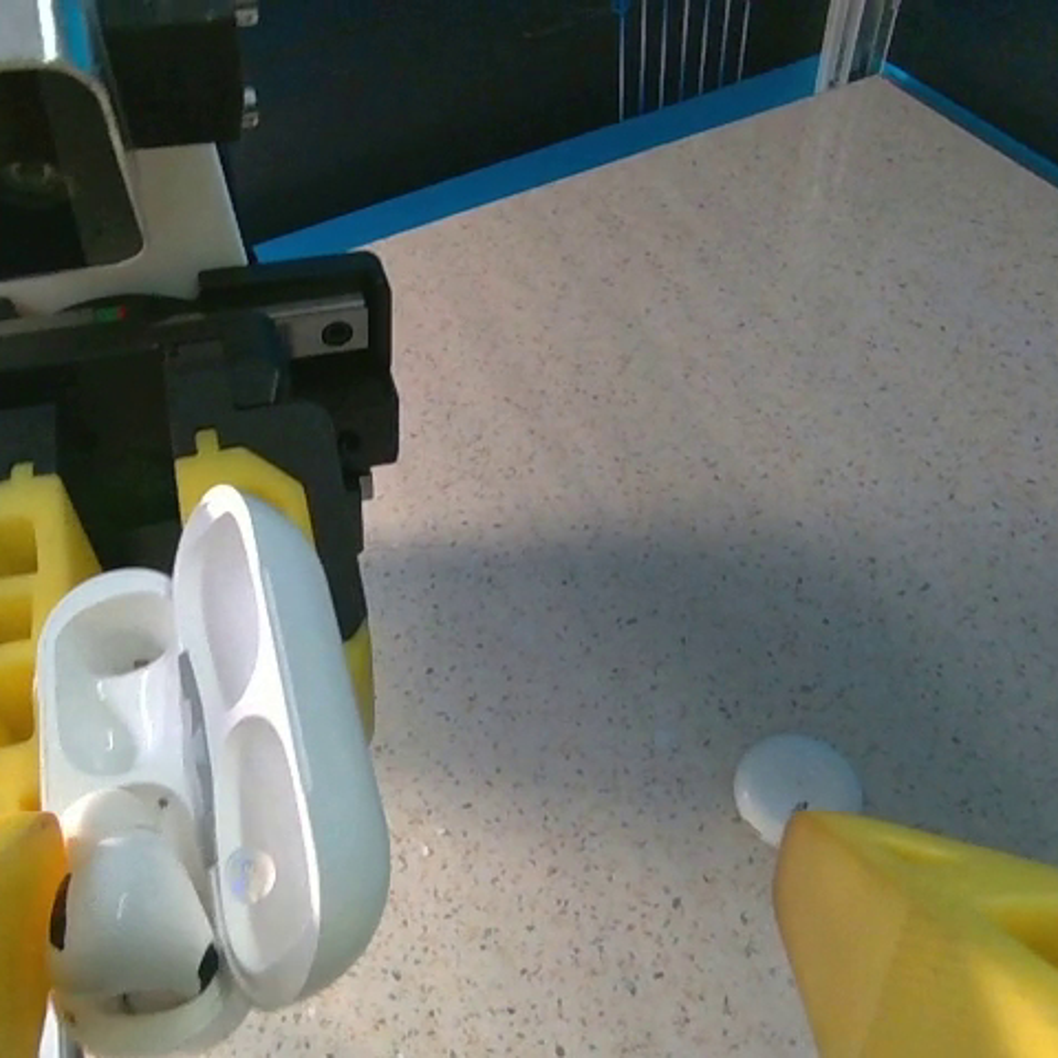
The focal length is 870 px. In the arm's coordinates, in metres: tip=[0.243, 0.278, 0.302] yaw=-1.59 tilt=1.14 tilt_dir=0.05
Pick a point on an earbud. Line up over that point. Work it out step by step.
Earbud: pixel (135, 926)
Spot straight below the gripper: (423, 858)
Gap right in the image: about -0.029 m
Gap up in the image: about -0.008 m
Image right, in the arm's axes = (cos(yaw), sin(yaw)) = (cos(-1.59), sin(-1.59)) = (-0.019, -1.000)
Image up, in the arm's axes = (-sin(yaw), cos(yaw)) = (1.000, -0.019)
Move = gap right * image right + gap up * image up = -0.029 * (-0.019, -1.000) + (-0.008) * (1.000, -0.019) = (-0.007, 0.029) m
Target = tip + move = (0.243, 0.278) + (-0.007, 0.029) = (0.236, 0.307) m
Distance to move = sqrt((-0.007)^2 + 0.029^2) = 0.030 m
Lined up already (within 0.02 m)? 0.030 >= 0.02, so no
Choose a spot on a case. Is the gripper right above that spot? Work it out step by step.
Case: pixel (243, 772)
Spot straight below the gripper: (423, 858)
Gap right in the image: about -0.019 m
Gap up in the image: about 0.009 m
Image right, in the arm's axes = (cos(yaw), sin(yaw)) = (cos(-1.59), sin(-1.59)) = (-0.019, -1.000)
Image up, in the arm's axes = (-sin(yaw), cos(yaw)) = (1.000, -0.019)
Move = gap right * image right + gap up * image up = -0.019 * (-0.019, -1.000) + 0.009 * (1.000, -0.019) = (0.009, 0.019) m
Target = tip + move = (0.243, 0.278) + (0.009, 0.019) = (0.252, 0.297) m
Distance to move = sqrt(0.009^2 + 0.019^2) = 0.021 m
Lined up (within 0.02 m)? 0.021 >= 0.02, so no
